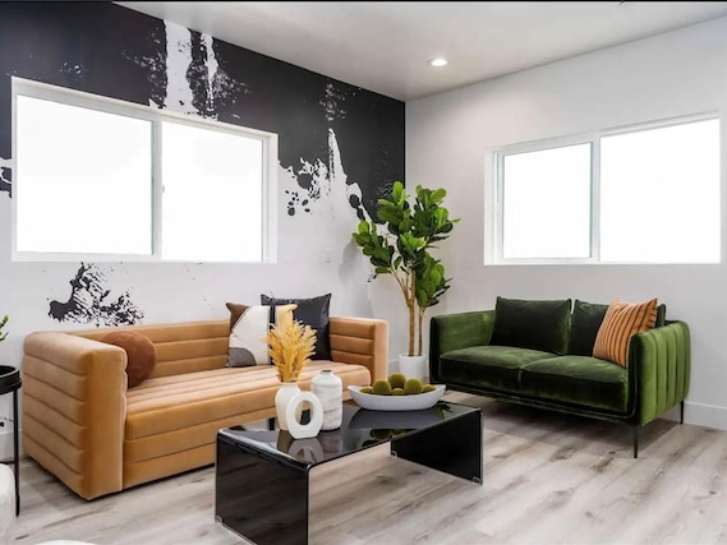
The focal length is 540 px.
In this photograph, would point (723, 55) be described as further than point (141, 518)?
Yes

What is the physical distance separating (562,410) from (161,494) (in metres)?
2.08

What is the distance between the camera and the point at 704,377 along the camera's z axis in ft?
10.5

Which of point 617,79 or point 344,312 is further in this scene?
point 344,312

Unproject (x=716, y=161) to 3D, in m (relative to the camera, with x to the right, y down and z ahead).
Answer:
(2.12, -0.67, 3.19)

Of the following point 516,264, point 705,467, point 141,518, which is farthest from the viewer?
point 516,264

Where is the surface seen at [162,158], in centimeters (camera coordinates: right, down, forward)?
(-124, -70, 337)

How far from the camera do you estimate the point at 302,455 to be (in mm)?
1815

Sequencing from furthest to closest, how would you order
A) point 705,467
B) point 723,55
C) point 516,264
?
point 516,264 > point 723,55 > point 705,467

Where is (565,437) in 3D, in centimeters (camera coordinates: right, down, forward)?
(115, 94, 305)

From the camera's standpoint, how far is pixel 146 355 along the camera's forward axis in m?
2.68

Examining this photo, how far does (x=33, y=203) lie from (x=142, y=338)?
0.97 m

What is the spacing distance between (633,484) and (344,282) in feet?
8.48

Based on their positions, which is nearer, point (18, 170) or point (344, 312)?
point (18, 170)

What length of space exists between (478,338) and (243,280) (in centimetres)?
170

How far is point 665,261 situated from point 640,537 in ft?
6.77

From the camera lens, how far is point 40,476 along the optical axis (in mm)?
2477

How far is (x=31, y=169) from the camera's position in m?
2.87

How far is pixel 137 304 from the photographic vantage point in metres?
3.19

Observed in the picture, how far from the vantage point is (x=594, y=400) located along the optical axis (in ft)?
9.23

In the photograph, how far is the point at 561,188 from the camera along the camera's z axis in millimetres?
3540

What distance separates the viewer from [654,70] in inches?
130

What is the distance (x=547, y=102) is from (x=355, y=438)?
9.77 feet
